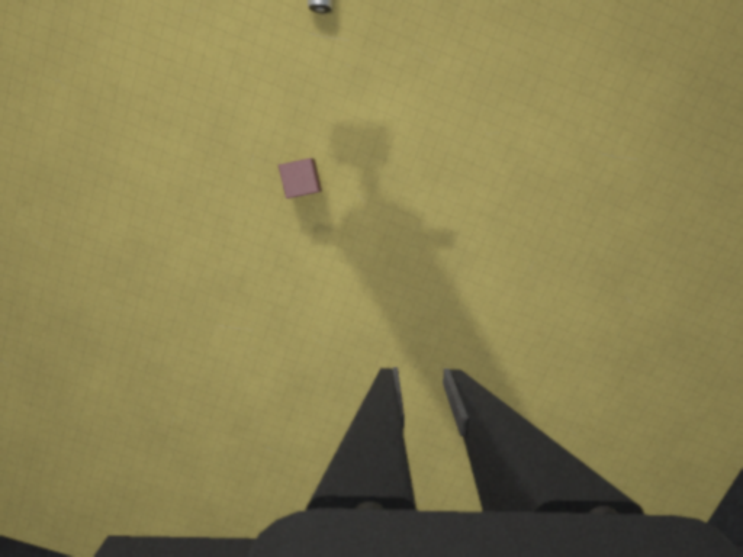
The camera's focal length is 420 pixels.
| the block above/below tool axis (wrist cam) | up by 5.5 centimetres |
| the spot at pixel (x=350, y=161) separation from fingertips | 29.7 centimetres |
| the block left/right of gripper | left |
| TCP vertical move in camera frame for the spot at pixel (x=647, y=67) | up |
| fingertip centering move for the spot at pixel (x=95, y=395) | left by 30.9 centimetres / down by 17.0 centimetres |
| depth of the spot at pixel (x=95, y=395) | 44.8 centimetres |
| the spot at pixel (x=647, y=67) L-R distance from jaws | right by 23.4 centimetres |
| the spot at pixel (x=647, y=67) forward distance from tips along the approach axis | 29.1 centimetres |
